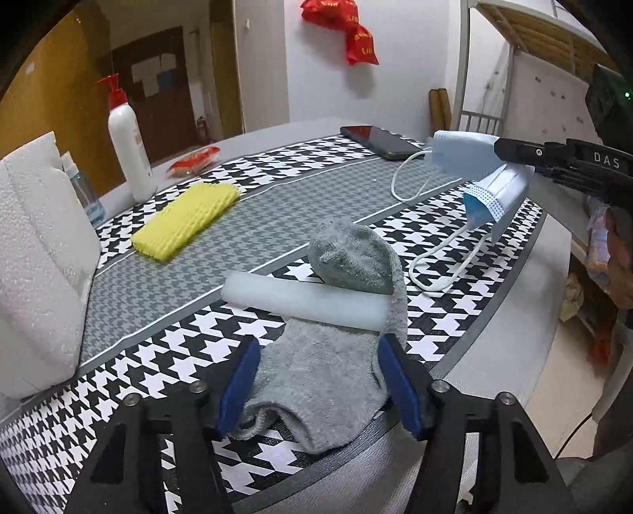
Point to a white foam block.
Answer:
(36, 253)

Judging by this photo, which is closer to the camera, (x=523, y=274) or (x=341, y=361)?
(x=341, y=361)

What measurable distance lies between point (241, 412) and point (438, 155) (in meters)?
0.227

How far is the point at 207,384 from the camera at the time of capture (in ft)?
0.239

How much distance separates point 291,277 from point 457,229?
6.34 inches

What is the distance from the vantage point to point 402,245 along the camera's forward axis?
186 mm

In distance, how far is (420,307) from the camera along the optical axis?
146mm

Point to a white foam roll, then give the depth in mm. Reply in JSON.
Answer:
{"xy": [305, 303], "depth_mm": 141}

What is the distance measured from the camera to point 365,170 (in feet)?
0.927

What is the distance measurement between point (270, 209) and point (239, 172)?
0.118 m

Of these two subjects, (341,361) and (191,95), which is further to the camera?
(191,95)

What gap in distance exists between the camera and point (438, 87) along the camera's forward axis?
148.3 centimetres

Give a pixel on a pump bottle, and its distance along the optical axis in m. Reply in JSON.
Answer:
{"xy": [129, 144], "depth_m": 0.204}

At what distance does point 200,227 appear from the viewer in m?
0.202

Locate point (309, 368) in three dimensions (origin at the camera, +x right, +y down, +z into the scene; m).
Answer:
(-0.005, 0.047, 0.117)

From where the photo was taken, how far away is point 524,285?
0.153 metres

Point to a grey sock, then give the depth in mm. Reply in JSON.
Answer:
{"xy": [328, 364], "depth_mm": 119}

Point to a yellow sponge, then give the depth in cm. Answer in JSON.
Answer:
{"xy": [186, 220], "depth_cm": 19.6}

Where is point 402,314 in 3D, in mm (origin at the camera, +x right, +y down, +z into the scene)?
(46, 22, 127)

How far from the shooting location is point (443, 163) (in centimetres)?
17.7

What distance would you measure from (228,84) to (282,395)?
9.351ft

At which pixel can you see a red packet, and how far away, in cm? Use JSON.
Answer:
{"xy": [194, 164], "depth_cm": 29.0}

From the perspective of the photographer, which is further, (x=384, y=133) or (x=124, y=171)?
(x=384, y=133)
